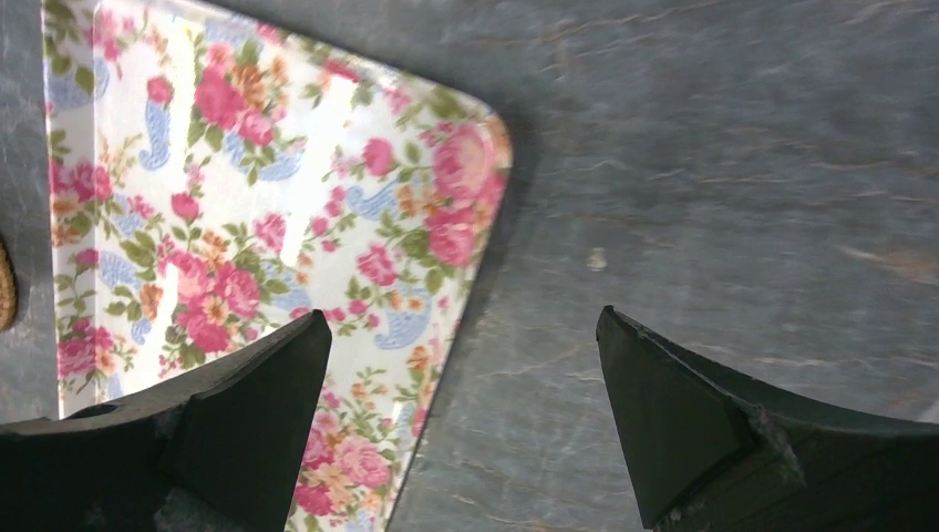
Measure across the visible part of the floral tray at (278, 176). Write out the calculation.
Actual span ≈ 21.2 cm
Opposite edges: (50, 199), (451, 336)
Span in pixels = √((451 − 50)² + (336 − 199)²) = 424 px
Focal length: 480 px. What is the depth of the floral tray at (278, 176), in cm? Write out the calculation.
Depth = focal length × actual span ÷ span in pixels = 480 × 21.2 ÷ 424 = 24.0 cm
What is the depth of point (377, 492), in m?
0.276
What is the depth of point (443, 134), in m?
0.199
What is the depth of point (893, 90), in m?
0.163
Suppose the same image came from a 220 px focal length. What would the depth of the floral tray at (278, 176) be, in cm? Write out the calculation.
Depth = focal length × actual span ÷ span in pixels = 220 × 21.2 ÷ 424 = 11.0 cm
